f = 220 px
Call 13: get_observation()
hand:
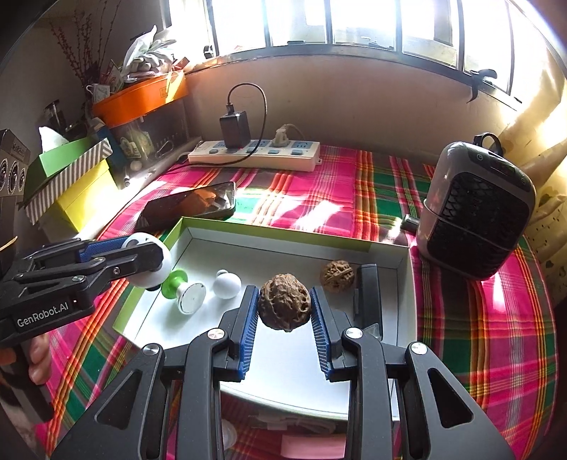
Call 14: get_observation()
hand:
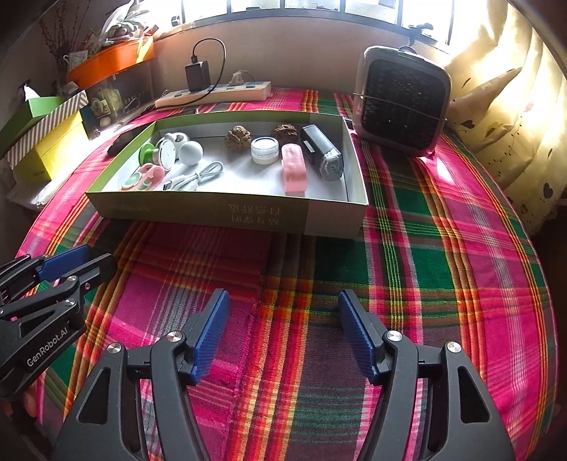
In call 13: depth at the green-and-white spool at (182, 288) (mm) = 173
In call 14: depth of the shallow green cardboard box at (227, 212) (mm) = 141
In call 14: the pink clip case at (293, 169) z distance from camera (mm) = 164
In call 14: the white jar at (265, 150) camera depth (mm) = 192
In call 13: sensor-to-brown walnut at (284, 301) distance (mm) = 101
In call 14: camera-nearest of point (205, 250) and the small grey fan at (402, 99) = point (205, 250)
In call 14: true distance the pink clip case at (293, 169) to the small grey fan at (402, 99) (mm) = 161
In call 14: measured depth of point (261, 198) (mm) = 127
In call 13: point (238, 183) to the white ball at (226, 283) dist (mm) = 203
